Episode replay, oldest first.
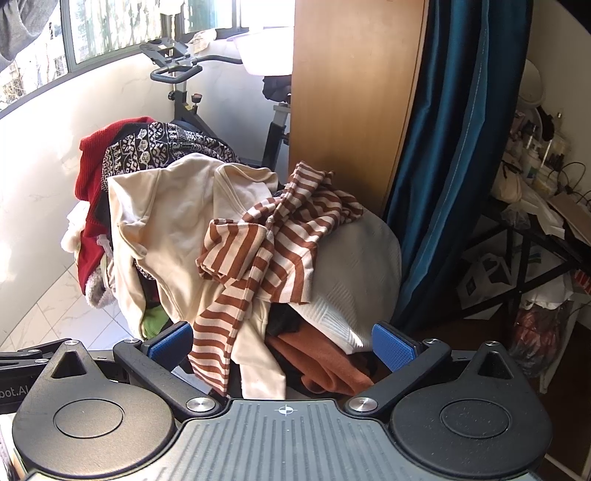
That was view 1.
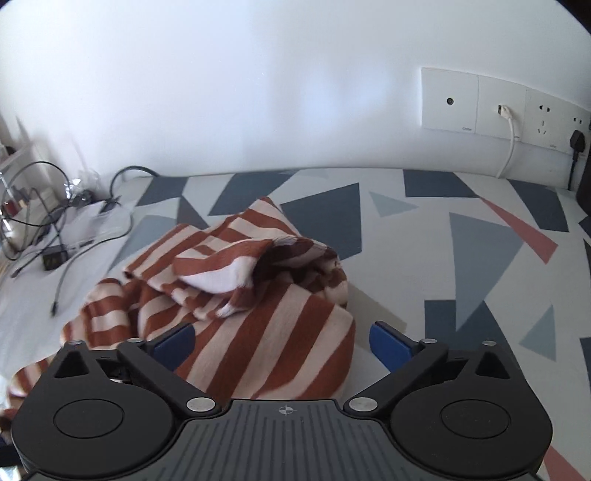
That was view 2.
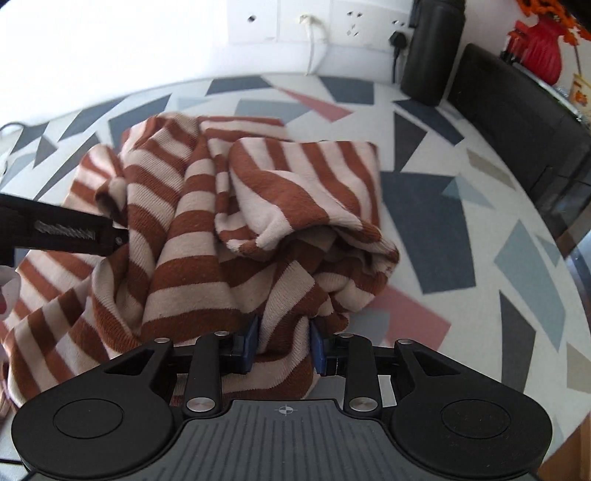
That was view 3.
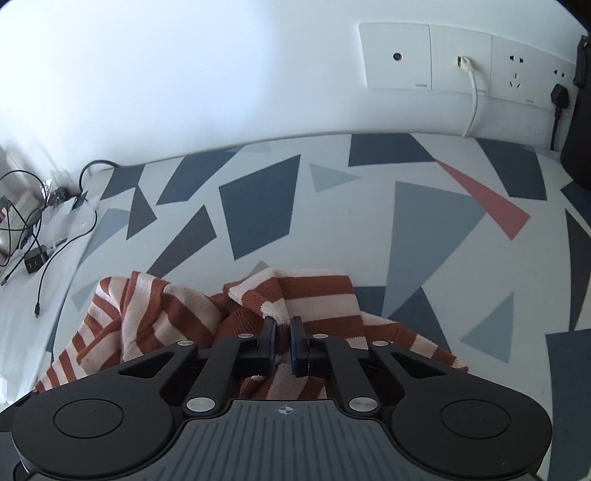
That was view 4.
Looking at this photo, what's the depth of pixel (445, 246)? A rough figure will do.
214 millimetres
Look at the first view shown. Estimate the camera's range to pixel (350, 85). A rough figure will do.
561 millimetres
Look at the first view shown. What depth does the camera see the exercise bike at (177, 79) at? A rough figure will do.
868 millimetres
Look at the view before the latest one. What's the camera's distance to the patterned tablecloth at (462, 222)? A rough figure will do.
232 millimetres
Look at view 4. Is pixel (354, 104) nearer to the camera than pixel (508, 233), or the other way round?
pixel (508, 233)
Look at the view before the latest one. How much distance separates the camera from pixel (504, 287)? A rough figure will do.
192 millimetres
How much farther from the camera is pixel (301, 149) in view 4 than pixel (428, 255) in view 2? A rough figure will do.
97 millimetres
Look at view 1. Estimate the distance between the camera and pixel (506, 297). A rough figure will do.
780 millimetres
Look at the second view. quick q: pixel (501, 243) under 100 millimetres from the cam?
no
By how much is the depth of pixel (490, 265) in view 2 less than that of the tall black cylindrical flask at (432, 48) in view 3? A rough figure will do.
76 millimetres
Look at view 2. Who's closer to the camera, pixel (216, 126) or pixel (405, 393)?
pixel (405, 393)
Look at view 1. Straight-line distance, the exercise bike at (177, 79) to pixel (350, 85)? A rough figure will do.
707 millimetres
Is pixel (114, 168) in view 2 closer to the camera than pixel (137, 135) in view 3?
no
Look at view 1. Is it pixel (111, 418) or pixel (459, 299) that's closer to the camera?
pixel (111, 418)
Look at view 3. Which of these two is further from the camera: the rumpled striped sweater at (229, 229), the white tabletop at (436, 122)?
the white tabletop
